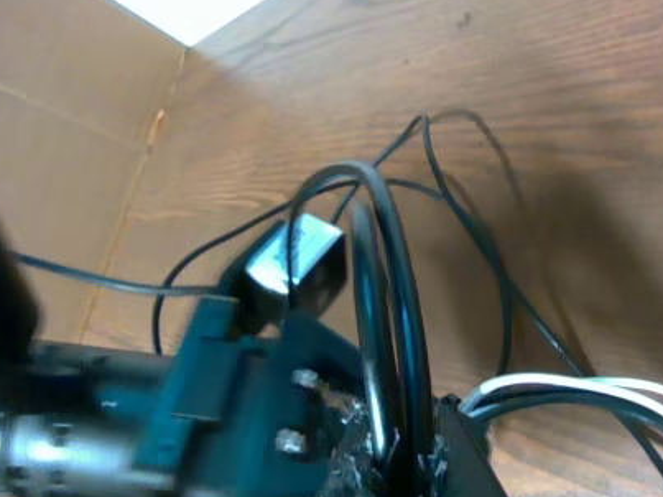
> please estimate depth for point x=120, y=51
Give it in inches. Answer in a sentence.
The distance between the lens and point x=120, y=51 is 37.5 inches.
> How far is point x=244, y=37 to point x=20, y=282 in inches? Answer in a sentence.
The direct distance between point x=244, y=37 and point x=20, y=282 works out to 28.2 inches.
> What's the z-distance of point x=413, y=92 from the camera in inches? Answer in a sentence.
The range from the camera to point x=413, y=92 is 18.1 inches.
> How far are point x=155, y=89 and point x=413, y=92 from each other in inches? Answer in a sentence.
The straight-line distance between point x=155, y=89 and point x=413, y=92 is 26.5 inches.
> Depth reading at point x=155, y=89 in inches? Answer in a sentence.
Seen from the camera, point x=155, y=89 lies at a depth of 39.1 inches.
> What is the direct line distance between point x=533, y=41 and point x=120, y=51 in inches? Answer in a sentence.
Point x=533, y=41 and point x=120, y=51 are 31.1 inches apart.
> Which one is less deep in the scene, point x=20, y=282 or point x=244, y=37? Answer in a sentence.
Of point x=20, y=282 and point x=244, y=37, nearest the camera position is point x=20, y=282.
